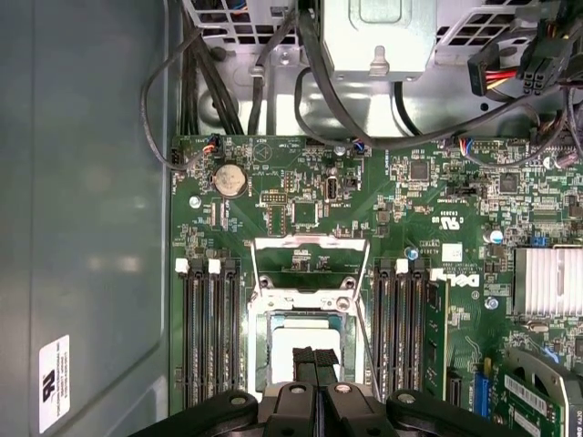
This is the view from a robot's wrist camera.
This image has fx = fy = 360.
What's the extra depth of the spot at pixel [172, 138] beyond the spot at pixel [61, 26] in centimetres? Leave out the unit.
10.9
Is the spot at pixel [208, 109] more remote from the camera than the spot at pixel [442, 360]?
Yes
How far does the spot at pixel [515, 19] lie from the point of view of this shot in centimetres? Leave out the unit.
20.4
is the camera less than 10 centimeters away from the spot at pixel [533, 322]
No
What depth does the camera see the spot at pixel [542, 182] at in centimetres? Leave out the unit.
23.2
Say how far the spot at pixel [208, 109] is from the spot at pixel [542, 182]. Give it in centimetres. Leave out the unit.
22.9
